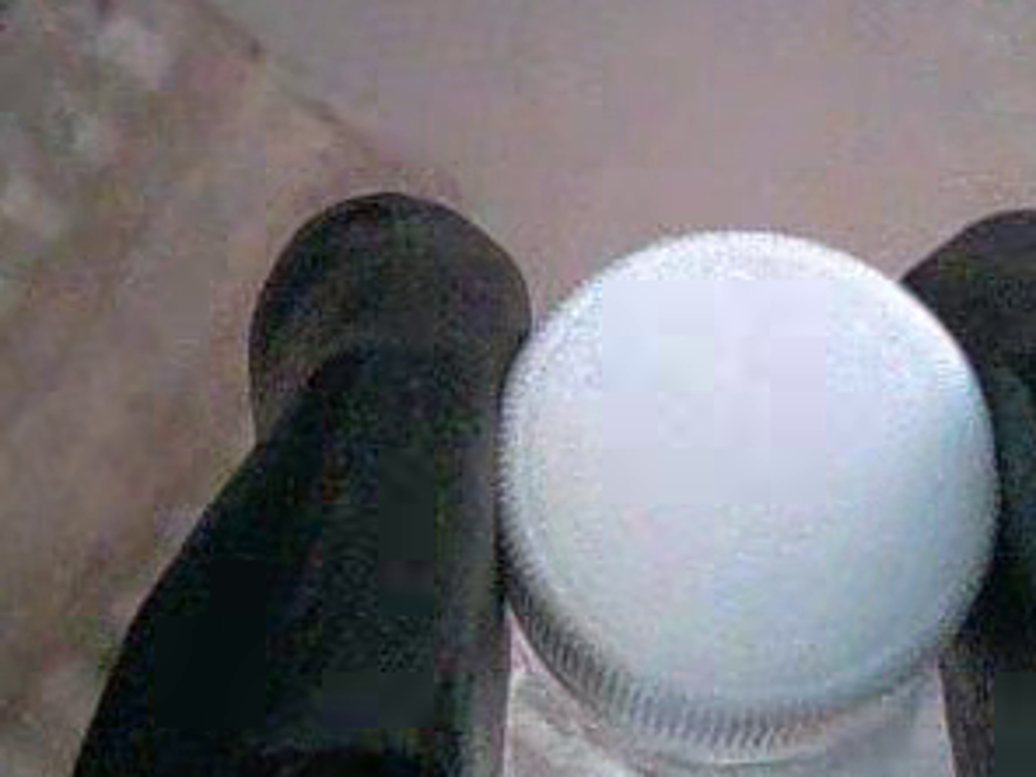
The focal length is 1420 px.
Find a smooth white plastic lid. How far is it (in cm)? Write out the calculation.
Position in the image: (747, 432)
Endpoints: (749, 236), (749, 726)
Apparent span = 726 - 236 = 490 px
True span ≈ 2.8 cm
Distance = focal length · true span / apparent span = 1420 · 2.8 / 490 = 8.1 cm
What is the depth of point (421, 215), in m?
0.099
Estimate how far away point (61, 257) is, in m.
0.696
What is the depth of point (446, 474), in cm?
7.1
